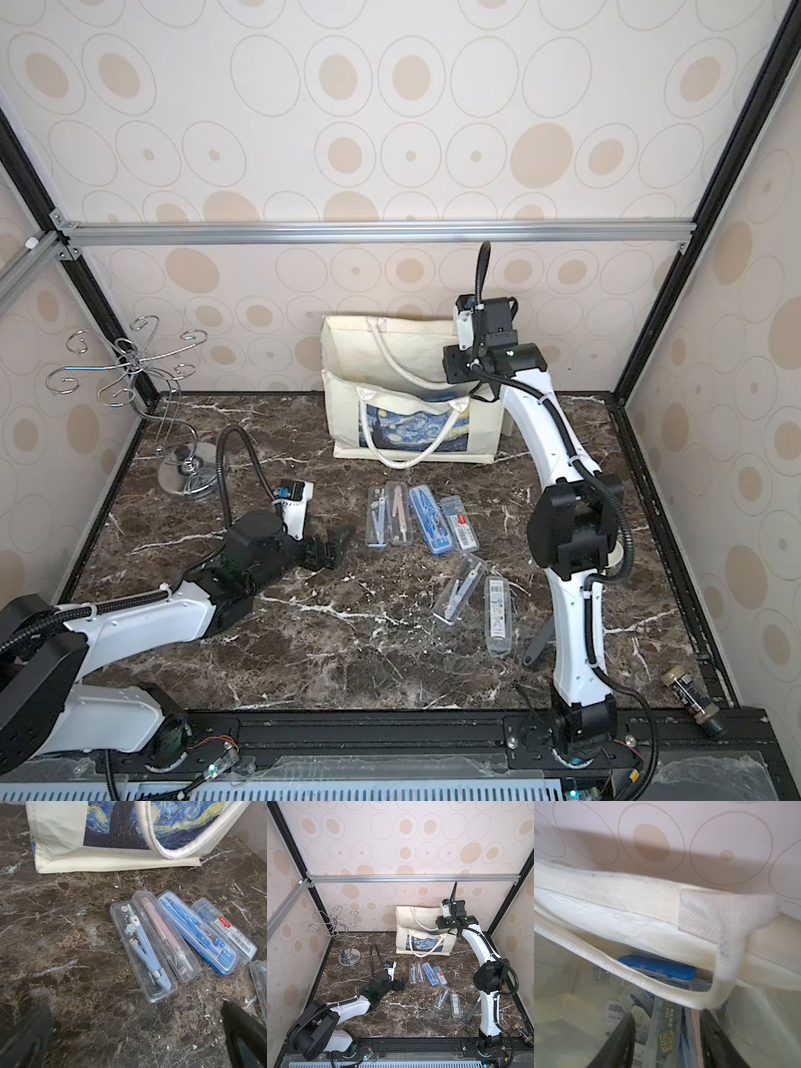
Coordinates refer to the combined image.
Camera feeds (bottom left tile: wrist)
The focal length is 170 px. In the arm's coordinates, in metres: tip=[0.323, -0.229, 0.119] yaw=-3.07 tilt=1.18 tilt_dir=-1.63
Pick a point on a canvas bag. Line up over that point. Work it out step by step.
Canvas bag: pixel (58, 816)
Where the gripper would land: (104, 1036)
Gap right in the image ≈ -0.093 m
Gap up in the image ≈ 0.192 m
Image right, in the arm's axes = (cos(yaw), sin(yaw)) = (cos(-3.07), sin(-3.07)) = (-0.997, -0.072)
Image up, in the arm's axes = (-sin(yaw), cos(yaw)) = (0.072, -0.997)
Move = gap right × image right + gap up × image up = -0.093 × (-0.997, -0.072) + 0.192 × (0.072, -0.997) = (0.107, -0.185) m
Target = tip + move = (0.323, -0.229) + (0.107, -0.185) = (0.430, -0.414) m
Distance to move = √(0.107² + (-0.185)²) = 0.214 m
Lined up already (within 0.02 m)? 0.214 ≥ 0.02, so no
